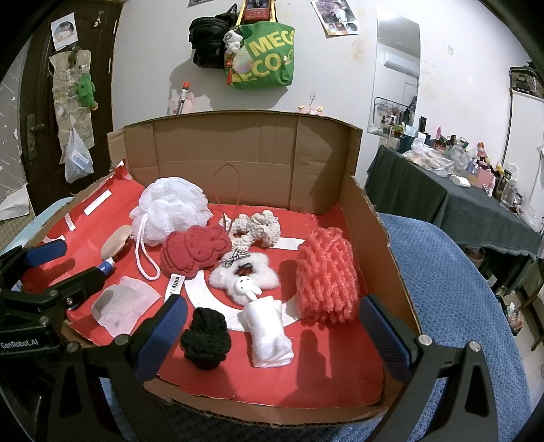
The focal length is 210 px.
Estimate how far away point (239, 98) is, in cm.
96.4
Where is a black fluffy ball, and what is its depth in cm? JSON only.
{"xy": [206, 339], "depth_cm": 11.4}
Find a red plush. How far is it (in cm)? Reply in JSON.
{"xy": [195, 249], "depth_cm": 17.8}
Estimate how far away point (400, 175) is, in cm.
78.9
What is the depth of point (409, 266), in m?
0.222
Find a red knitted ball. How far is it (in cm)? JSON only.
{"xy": [327, 284], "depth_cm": 14.0}
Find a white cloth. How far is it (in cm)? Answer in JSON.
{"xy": [261, 315], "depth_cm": 13.7}
